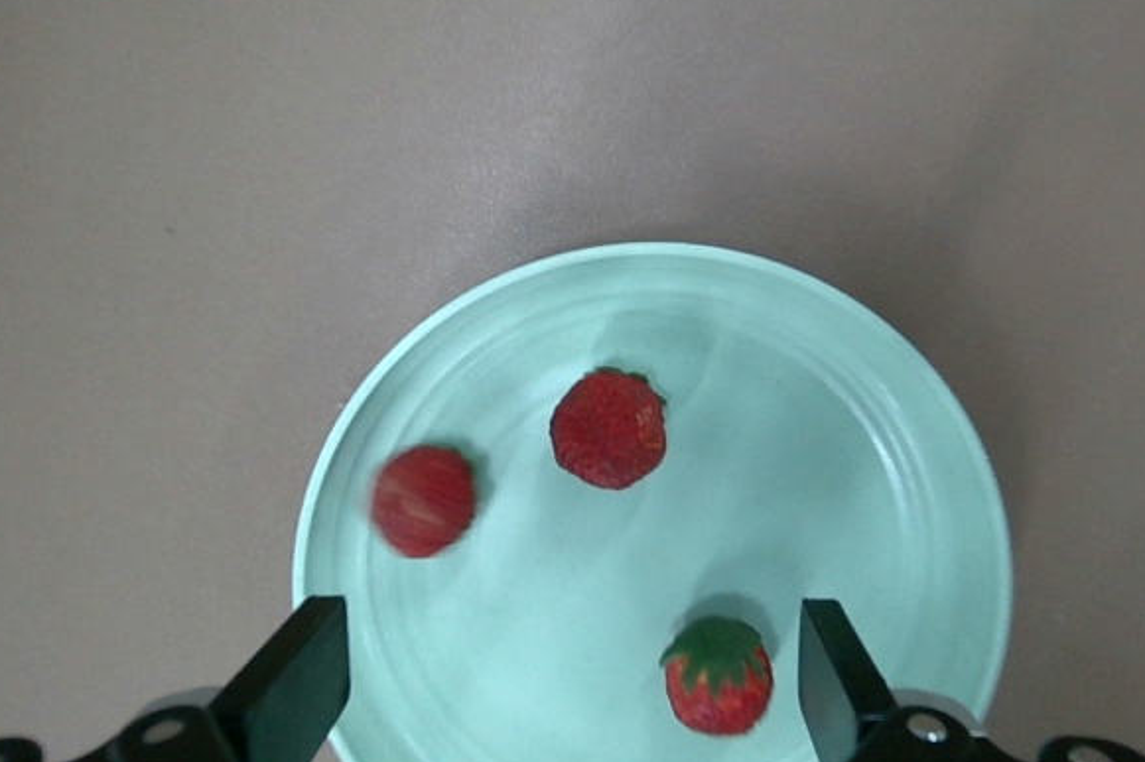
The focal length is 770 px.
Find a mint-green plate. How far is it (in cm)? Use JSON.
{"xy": [826, 469], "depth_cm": 22.6}
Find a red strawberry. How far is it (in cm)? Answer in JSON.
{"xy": [607, 434], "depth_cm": 20.2}
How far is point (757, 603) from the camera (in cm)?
23.1
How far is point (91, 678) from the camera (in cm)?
24.1
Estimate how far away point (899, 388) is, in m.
0.214
